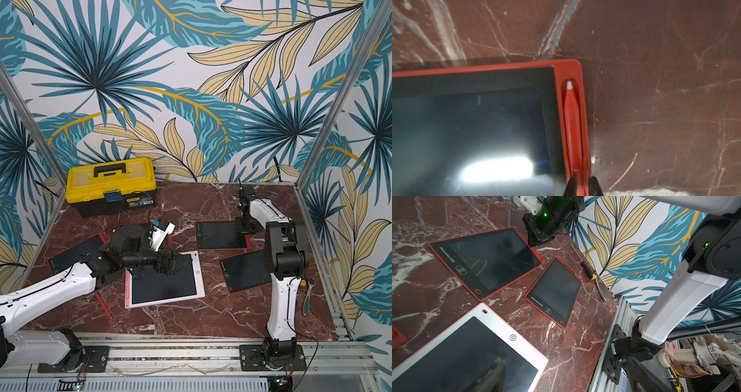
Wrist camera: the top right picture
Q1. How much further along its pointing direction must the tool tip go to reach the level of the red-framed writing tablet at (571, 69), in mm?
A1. 16

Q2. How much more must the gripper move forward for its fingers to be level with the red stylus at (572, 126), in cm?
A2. 0.9

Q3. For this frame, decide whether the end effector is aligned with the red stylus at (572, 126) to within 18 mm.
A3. no

